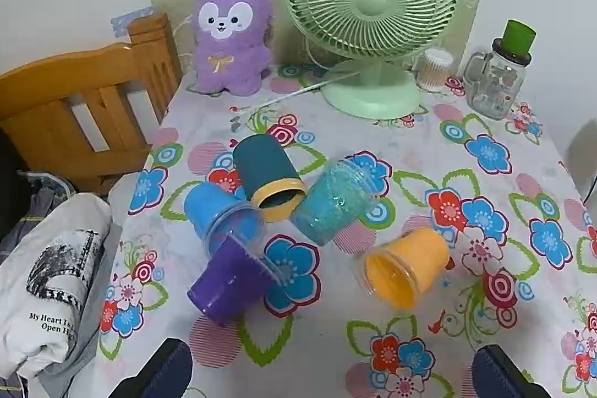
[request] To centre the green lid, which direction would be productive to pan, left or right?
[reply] Right.
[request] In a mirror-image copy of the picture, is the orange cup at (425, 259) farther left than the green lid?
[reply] No.
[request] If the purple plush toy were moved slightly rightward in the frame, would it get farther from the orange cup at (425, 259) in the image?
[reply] No.
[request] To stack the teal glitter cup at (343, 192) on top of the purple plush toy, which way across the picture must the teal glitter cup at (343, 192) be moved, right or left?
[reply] Left.
